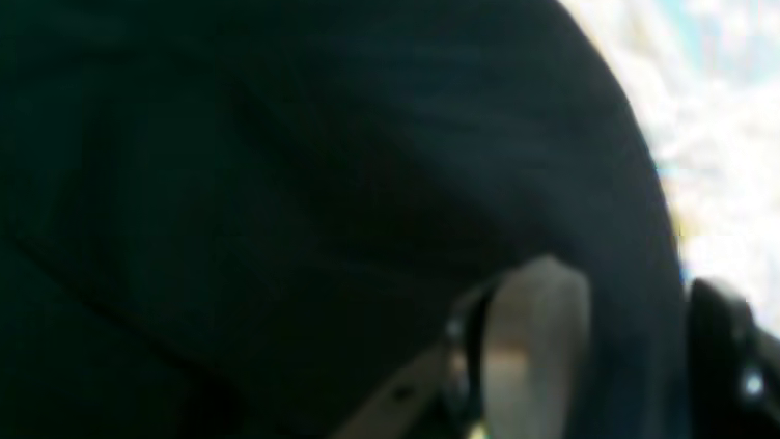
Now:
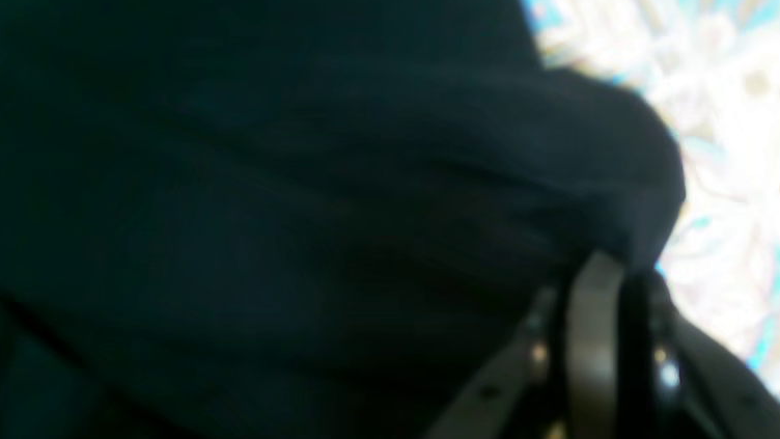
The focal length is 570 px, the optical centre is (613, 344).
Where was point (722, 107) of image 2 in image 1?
[726, 114]
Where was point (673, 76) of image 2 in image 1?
[689, 91]
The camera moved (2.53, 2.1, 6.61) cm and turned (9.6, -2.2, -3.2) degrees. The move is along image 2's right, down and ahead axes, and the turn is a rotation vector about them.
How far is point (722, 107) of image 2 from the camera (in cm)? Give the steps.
Same point in image 1: (726, 114)
Lens distortion: small
Without the rotation = (726, 114) rotated by (-9.6, 2.2, 3.2) degrees = (752, 224)
Parallax in y = 224 - 107 = 117 px
Pixels from centre = 224 - 344 = -120 px
Depth = (focal length * move down - pixels from centre * move ahead) / parallax = (570 * 2.1 - (-120) * 6.61) / 117 = (1197 - (-793.2)) / 117 = 1990.2 / 117 = 17.0 cm
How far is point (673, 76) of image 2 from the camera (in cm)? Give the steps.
Same point in image 1: (689, 91)
Lens distortion: small
Without the rotation = (689, 91) rotated by (-9.6, 2.2, 3.2) degrees = (717, 202)
Parallax in y = 202 - 76 = 126 px
Pixels from centre = 202 - 344 = -142 px
Depth = (focal length * move down - pixels from centre * move ahead) / parallax = (570 * 2.1 - (-142) * 6.61) / 126 = (1197 - (-938.62)) / 126 = 2135.62 / 126 = 16.9 cm
